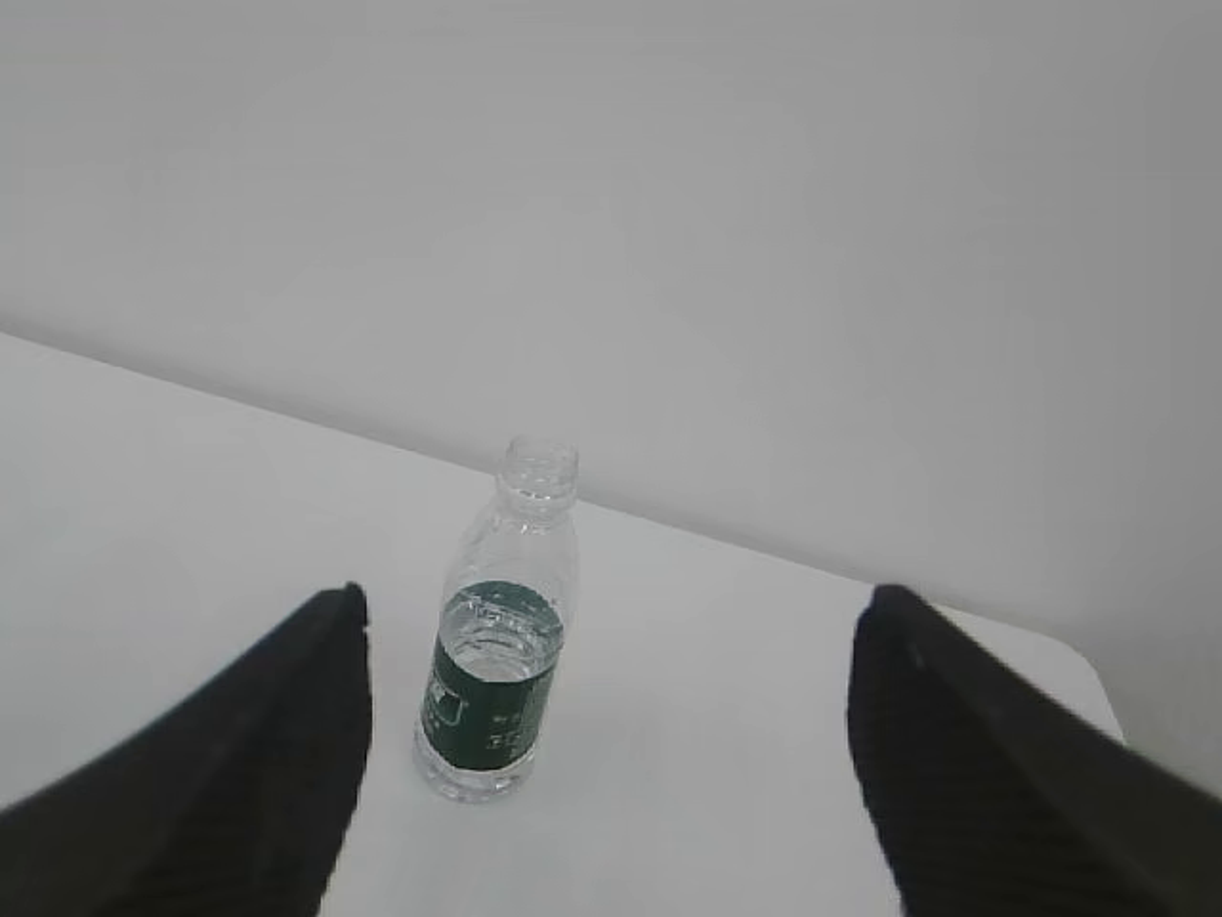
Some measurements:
<question>Looking at the bottle at (510, 583), how wide is it?
(1) 0.054 meters
(2) 0.086 meters
(3) 0.034 meters</question>
<answer>1</answer>
<question>What's the distance from my viewpoint to the bottle at (510, 583)?
(1) 0.178 meters
(2) 0.386 meters</question>
<answer>2</answer>
